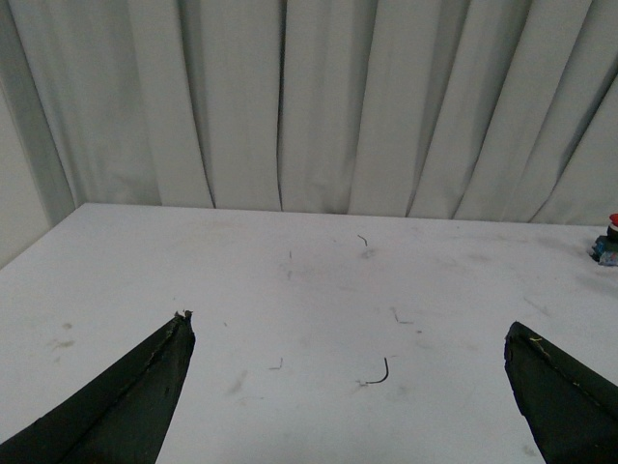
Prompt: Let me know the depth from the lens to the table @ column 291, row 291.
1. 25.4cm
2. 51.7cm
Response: 2. 51.7cm

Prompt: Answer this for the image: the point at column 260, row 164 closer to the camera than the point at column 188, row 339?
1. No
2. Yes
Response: 1. No

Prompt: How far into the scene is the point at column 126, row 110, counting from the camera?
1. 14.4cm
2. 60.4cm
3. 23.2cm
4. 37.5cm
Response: 2. 60.4cm

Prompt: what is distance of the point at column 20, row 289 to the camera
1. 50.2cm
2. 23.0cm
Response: 1. 50.2cm

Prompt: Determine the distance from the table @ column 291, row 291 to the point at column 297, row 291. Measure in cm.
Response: 0.9cm.

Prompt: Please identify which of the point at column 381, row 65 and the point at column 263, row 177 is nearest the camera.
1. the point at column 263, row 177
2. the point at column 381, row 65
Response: 2. the point at column 381, row 65

